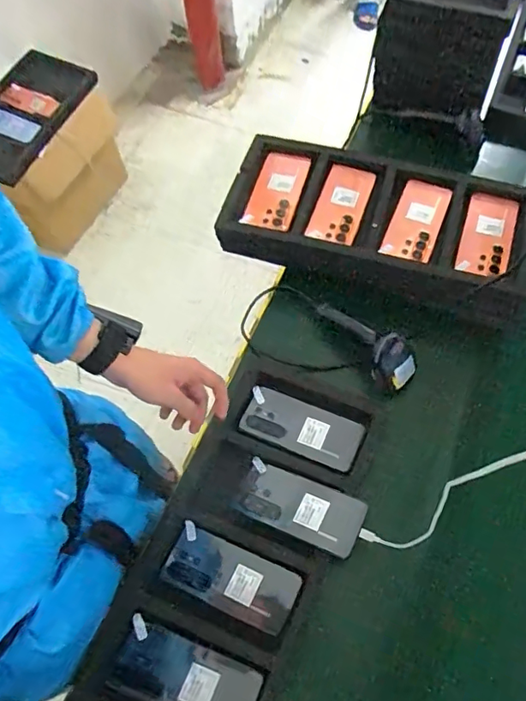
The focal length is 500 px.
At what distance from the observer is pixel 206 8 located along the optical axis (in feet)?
6.73

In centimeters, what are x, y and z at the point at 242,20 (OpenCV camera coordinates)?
(-6.7, -139.5, 233.9)

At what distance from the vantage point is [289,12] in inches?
97.19

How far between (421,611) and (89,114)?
5.335 ft

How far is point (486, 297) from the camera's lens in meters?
0.72

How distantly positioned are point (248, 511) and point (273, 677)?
0.653ft

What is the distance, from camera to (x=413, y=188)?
0.85 metres

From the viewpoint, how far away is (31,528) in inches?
15.15

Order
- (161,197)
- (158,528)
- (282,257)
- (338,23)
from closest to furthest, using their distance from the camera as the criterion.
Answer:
(158,528) → (282,257) → (161,197) → (338,23)

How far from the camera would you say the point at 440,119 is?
100.0cm

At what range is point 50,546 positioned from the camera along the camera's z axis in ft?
1.36

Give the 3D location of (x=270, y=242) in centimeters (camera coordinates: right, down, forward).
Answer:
(1.6, -16.7, 81.9)

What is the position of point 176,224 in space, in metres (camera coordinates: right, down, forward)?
(-0.276, -0.404, 1.757)

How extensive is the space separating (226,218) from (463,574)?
615 millimetres

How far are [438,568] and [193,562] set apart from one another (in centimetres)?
30.7

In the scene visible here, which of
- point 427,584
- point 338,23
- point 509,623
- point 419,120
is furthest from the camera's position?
point 338,23

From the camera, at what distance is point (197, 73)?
2225 mm

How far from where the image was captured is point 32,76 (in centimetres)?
163.1

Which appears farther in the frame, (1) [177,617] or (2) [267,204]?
(2) [267,204]

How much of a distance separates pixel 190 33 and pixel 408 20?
1464 millimetres

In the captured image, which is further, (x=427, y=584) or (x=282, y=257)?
(x=282, y=257)

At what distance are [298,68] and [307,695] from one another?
8.135 feet
